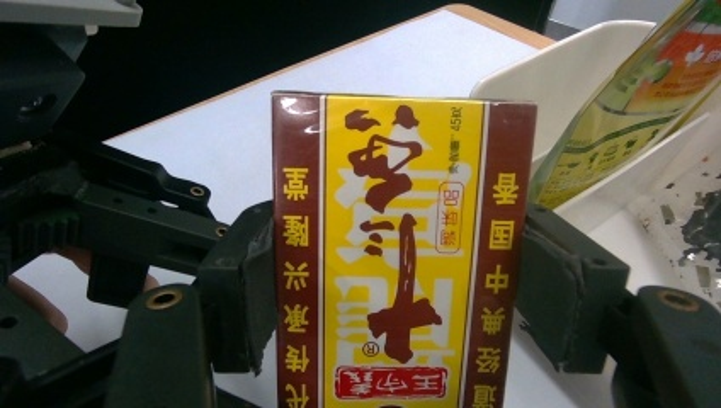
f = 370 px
the depth at the carton seen at x=400, y=255, in inches? Just the number.
Answer: 3.3
Depth to the point at x=210, y=89, please. In inches, please. Just the number.
Answer: 43.1
camera distance: the point at x=648, y=51 less than the point at x=640, y=206? Yes or no?
Answer: Yes
How far back from the lens is the point at x=147, y=135, in inches? Just the number.
Answer: 12.8
How far away from the viewer does the point at x=63, y=211 sit, in inches? Just the number.
Answer: 4.4
Camera-to-point at x=55, y=136 range, in inches? Just the number.
Answer: 5.0
At what distance from the camera does the point at x=75, y=220 appear, in inches? Just the number.
Answer: 4.4
Could you tell me how far apart the point at x=648, y=51 and the carton seen at x=400, y=255 really are, in inches? Just the number.
Answer: 4.5
